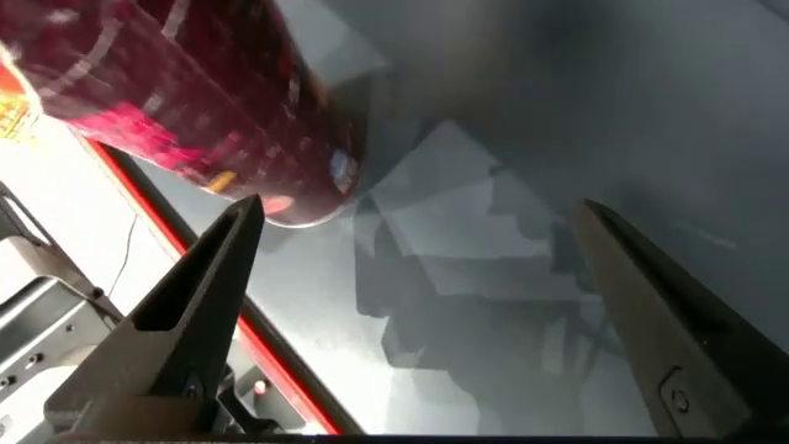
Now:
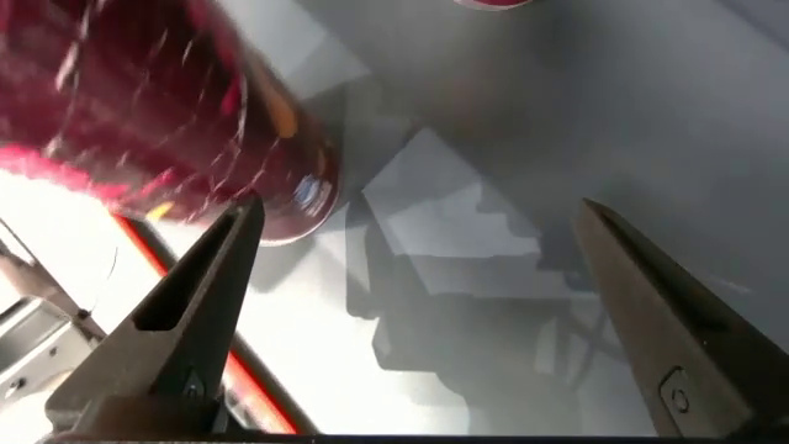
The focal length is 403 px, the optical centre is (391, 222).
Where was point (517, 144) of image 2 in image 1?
[529, 146]
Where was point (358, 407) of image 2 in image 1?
[367, 403]
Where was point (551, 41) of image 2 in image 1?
[565, 44]
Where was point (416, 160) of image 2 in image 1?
[428, 161]
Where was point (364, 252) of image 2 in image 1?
[375, 250]
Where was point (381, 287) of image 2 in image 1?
[392, 286]
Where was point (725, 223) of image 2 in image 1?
[737, 229]
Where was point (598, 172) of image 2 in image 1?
[610, 175]
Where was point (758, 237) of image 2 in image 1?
[771, 243]
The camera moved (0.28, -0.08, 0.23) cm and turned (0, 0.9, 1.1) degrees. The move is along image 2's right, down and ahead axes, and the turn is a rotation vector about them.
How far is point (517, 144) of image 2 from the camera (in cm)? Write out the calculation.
Same point in image 1: (529, 146)
Lens distortion: small
With the camera's turn undone = (529, 146) rotated by (0, -0.9, -1.1) degrees = (520, 144)
Disparity in x = 520 − 517 = 3 px, too small to triangulate
Estimated depth ≈ 22.3 cm
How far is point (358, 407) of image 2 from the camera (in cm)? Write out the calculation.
Same point in image 1: (367, 403)
Lens distortion: small
With the camera's turn undone = (367, 403) rotated by (0, -0.9, -1.1) degrees = (364, 404)
Disparity in x = 364 − 358 = 6 px, too small to triangulate
Estimated depth ≈ 19.9 cm
